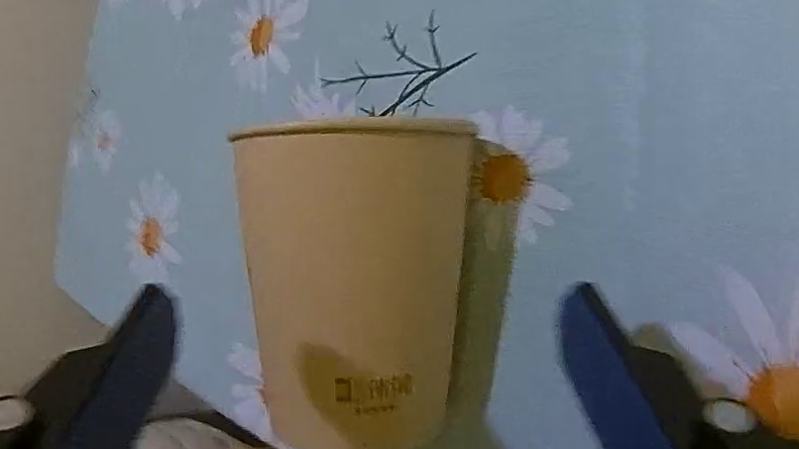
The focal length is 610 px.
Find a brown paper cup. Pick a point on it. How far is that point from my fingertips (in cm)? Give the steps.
Where the fingertips would meet: pixel (366, 308), depth ≈ 12.9 cm
Brown paper cup: pixel (355, 208), depth ≈ 14.3 cm
Forward = object depth - fingertip depth = 14.3 - 12.9 = 1.4 cm
Right of the fingertips ≈ -0.3 cm
Down from the fingertips ≈ -2.1 cm
Total distance = sqrt(forward^2 + right^2 + down^2) = sqrt(1.4^2 + (-0.3)^2 + (-2.1)^2) = 2.5 cm
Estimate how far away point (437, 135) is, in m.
0.148
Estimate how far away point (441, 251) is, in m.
0.153
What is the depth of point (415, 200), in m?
0.146
